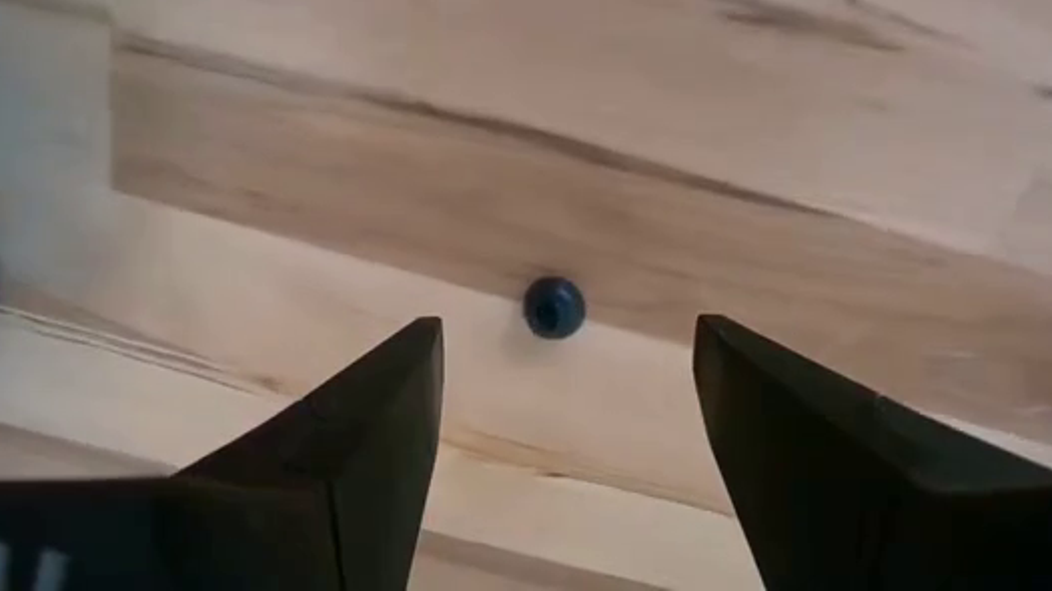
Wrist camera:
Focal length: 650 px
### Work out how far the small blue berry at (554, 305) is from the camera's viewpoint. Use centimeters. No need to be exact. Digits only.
16

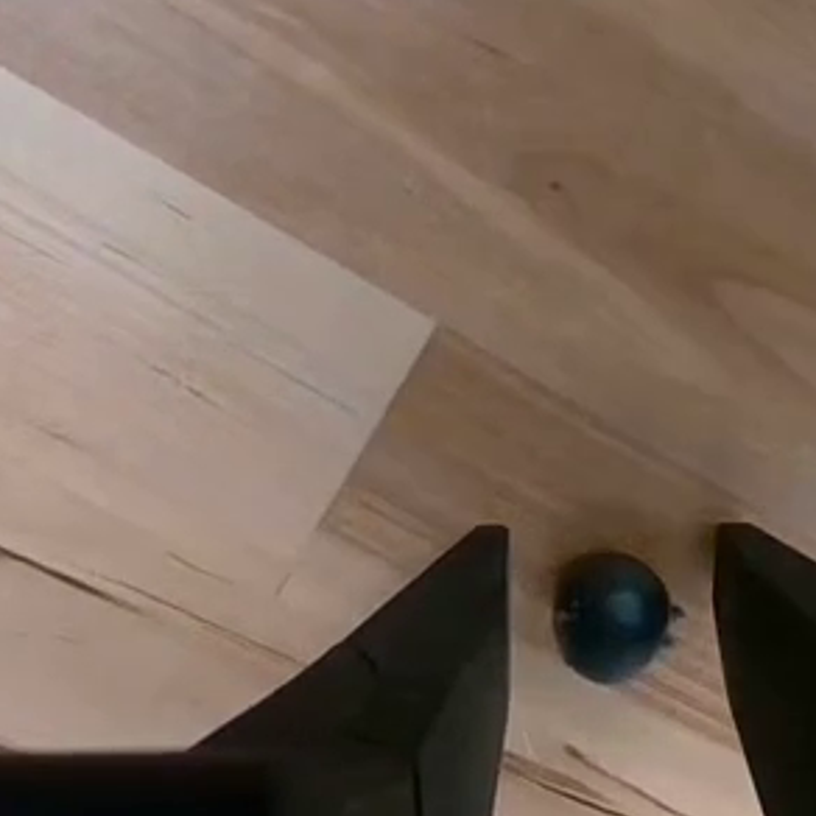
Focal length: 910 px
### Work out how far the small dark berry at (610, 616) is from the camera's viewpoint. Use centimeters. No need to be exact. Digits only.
11

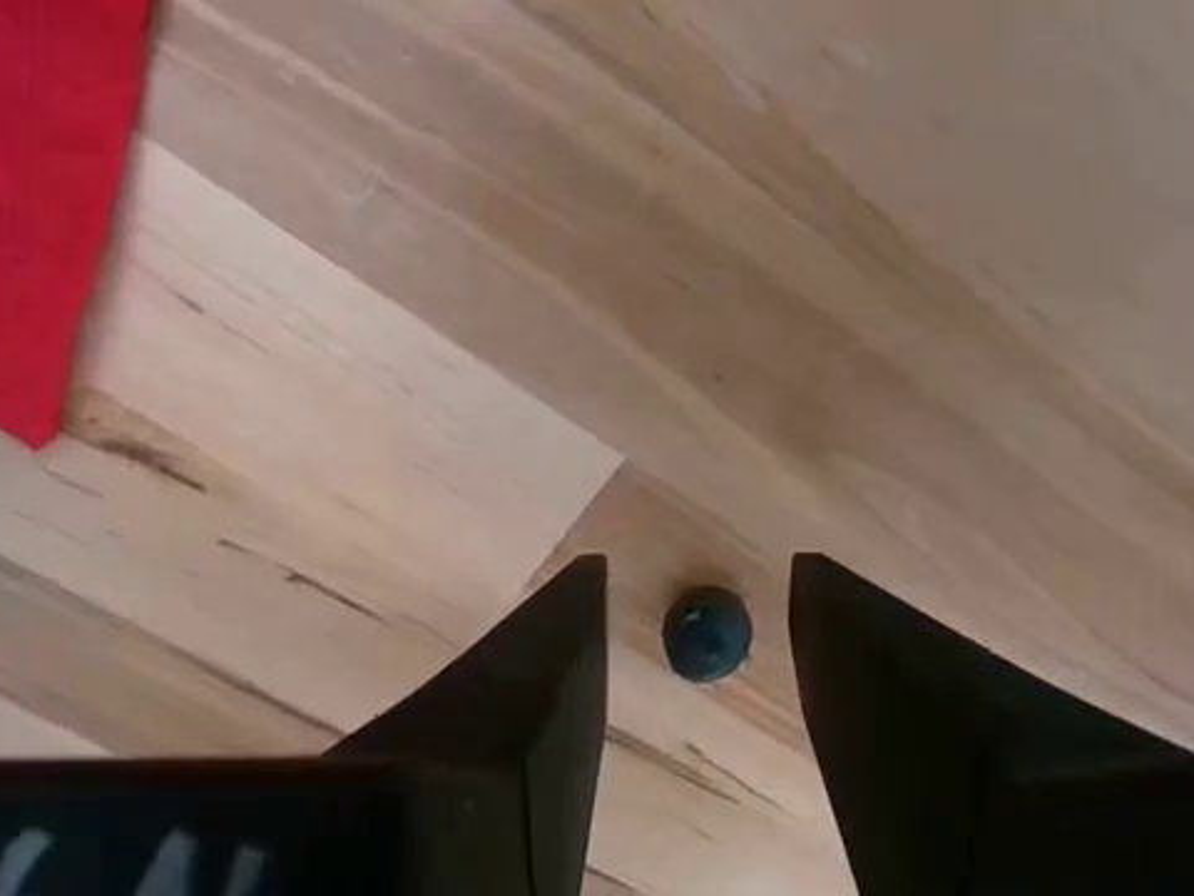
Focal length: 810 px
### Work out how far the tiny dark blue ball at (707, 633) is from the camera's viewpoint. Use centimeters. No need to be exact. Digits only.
13

